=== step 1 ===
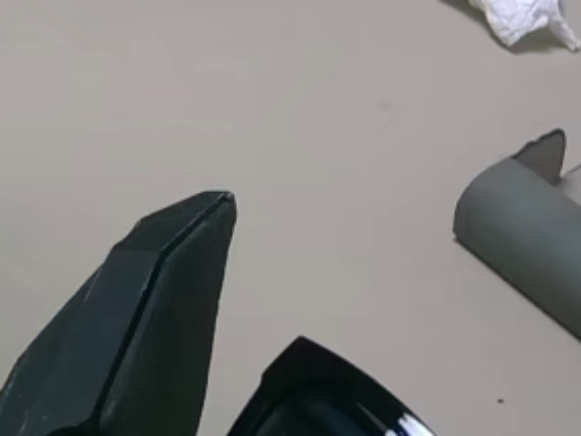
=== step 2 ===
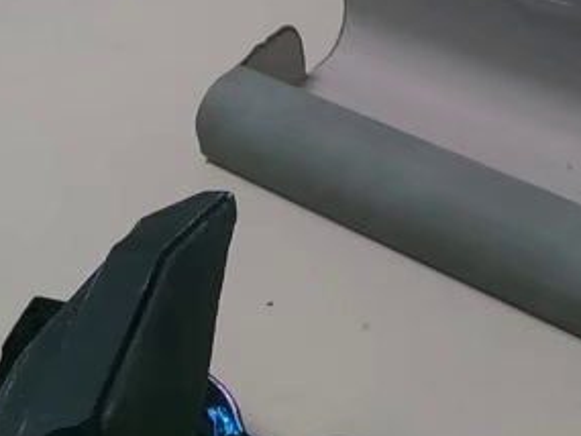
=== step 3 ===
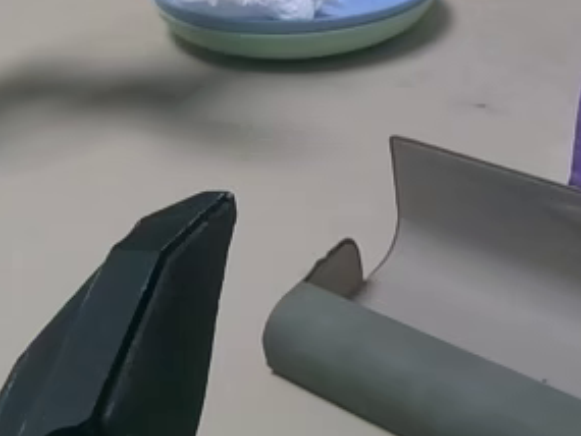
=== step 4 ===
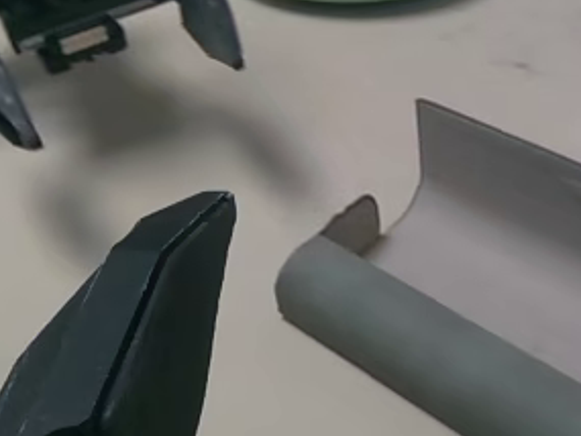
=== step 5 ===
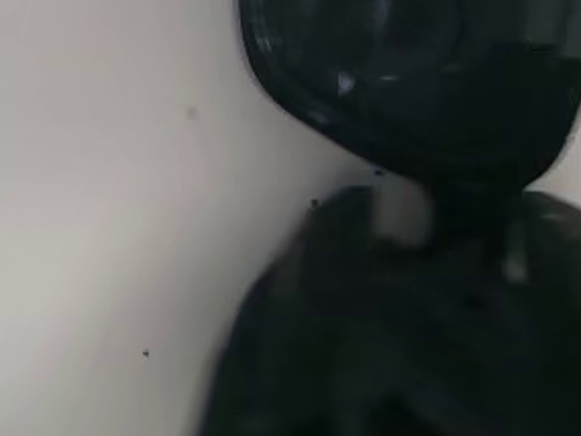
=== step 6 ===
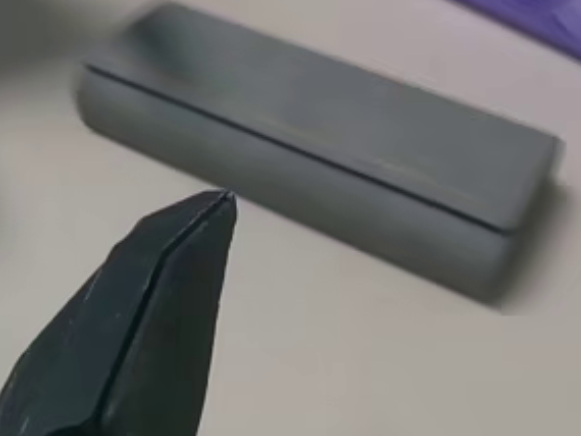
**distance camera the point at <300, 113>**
25.3 cm

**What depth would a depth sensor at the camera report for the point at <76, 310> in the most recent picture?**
9.5 cm

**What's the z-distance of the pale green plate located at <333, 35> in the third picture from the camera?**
46.2 cm

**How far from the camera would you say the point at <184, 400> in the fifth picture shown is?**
15.6 cm

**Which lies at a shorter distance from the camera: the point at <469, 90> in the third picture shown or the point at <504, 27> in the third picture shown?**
the point at <469, 90> in the third picture shown

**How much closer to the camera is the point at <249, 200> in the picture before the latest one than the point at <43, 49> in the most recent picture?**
18.2 cm

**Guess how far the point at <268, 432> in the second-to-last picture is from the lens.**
8.4 cm

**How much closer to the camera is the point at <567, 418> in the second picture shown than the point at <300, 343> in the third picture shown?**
7.4 cm

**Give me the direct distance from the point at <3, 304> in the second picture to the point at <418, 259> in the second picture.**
11.2 cm

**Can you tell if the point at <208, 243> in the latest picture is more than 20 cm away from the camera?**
no

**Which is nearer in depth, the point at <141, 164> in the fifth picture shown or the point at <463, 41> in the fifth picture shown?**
the point at <463, 41> in the fifth picture shown

